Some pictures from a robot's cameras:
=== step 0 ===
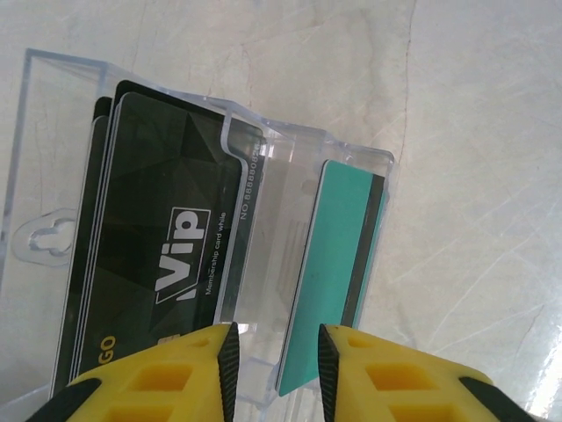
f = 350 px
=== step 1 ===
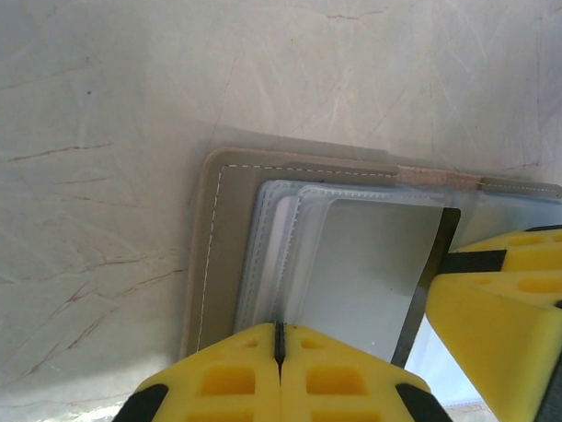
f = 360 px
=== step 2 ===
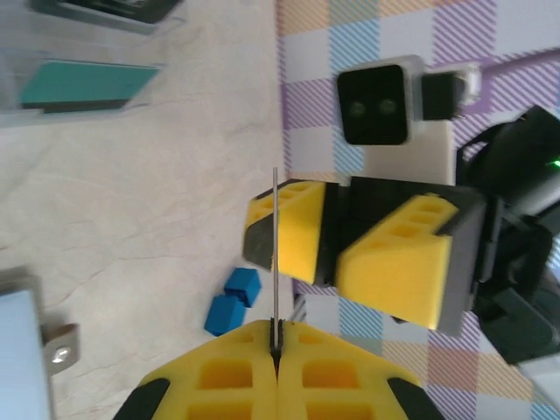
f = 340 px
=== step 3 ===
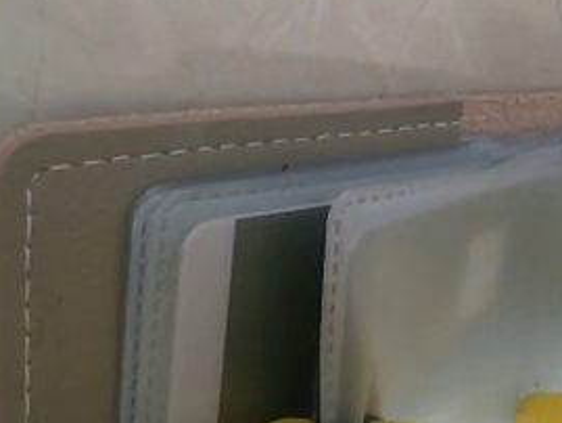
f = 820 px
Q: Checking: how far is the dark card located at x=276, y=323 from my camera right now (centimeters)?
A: 9.1 centimeters.
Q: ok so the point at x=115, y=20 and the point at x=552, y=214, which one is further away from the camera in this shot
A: The point at x=552, y=214.
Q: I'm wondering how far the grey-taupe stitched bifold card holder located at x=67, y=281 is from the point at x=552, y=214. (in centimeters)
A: 6.7 centimeters.
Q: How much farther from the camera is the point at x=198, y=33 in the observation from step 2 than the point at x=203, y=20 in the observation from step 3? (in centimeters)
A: 28.8 centimeters.
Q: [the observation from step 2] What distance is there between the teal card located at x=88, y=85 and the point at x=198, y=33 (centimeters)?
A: 20.6 centimeters.
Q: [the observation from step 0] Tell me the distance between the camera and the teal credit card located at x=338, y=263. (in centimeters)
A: 13.2 centimeters.
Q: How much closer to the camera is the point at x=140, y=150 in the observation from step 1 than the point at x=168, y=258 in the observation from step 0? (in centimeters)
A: 2.9 centimeters.
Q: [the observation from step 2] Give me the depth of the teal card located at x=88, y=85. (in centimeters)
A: 20.3 centimeters.
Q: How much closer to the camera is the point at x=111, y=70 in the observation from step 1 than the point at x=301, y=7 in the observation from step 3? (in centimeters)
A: 2.2 centimeters.
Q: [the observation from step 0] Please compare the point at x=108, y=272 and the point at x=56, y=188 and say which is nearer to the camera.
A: The point at x=108, y=272.
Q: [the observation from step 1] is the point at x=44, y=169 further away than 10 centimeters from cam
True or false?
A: False.
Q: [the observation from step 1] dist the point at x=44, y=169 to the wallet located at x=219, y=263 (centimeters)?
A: 4.2 centimeters.
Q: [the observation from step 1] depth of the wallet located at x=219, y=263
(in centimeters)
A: 8.8 centimeters.
